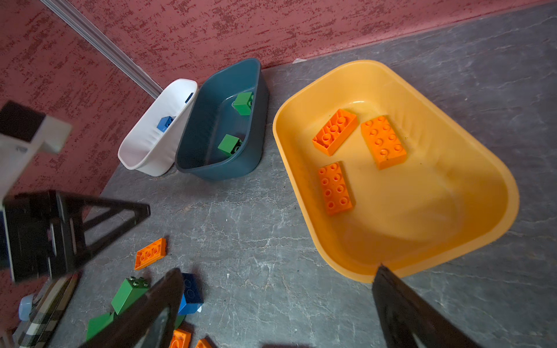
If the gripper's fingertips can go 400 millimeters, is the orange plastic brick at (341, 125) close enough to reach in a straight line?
Yep.
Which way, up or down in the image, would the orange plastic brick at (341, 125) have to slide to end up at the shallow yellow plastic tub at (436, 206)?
Down.
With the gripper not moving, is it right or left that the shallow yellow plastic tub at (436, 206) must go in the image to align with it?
Left.
